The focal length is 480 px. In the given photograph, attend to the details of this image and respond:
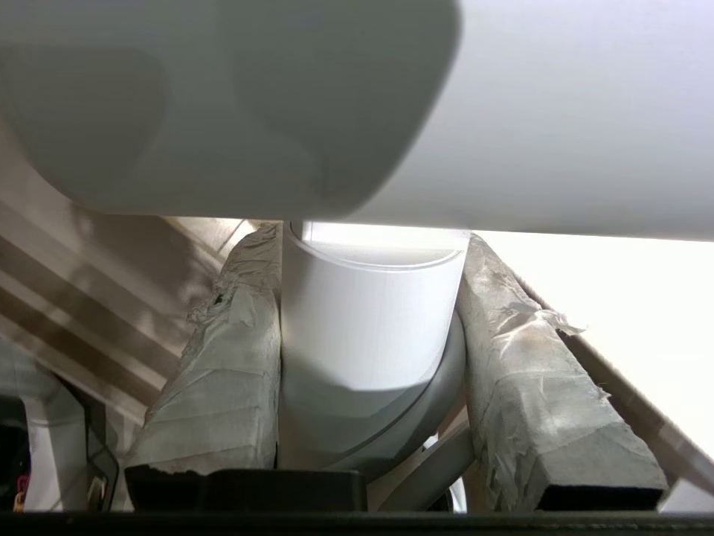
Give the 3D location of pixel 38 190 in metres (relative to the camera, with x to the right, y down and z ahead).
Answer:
(-0.464, -0.112, 0.664)

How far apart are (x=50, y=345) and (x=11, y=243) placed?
0.221 metres

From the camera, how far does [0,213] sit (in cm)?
65.2

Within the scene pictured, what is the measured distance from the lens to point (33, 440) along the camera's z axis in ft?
2.339

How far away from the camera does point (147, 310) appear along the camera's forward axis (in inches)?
29.02

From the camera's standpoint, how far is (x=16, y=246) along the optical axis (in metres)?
0.665

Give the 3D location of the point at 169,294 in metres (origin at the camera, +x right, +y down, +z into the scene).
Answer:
(-0.298, 0.042, 0.744)

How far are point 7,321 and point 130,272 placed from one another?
0.708ft

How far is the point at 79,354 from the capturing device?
1.881 ft

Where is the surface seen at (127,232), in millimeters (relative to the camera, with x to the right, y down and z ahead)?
(-351, -54, 709)

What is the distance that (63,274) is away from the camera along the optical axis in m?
0.692

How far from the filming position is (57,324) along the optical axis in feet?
1.934

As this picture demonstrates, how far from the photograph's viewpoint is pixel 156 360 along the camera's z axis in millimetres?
704

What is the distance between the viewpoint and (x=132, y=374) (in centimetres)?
62.7
